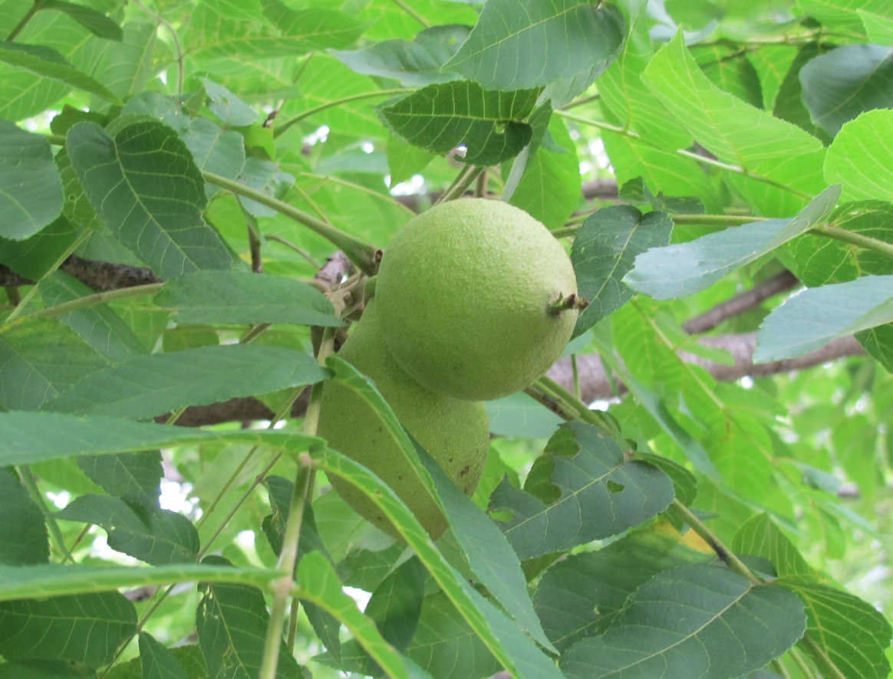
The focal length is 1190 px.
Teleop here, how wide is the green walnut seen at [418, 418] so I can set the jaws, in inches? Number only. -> 2.3
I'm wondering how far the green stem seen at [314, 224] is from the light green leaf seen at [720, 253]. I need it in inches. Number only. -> 4.7
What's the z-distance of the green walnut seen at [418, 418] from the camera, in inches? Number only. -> 12.9
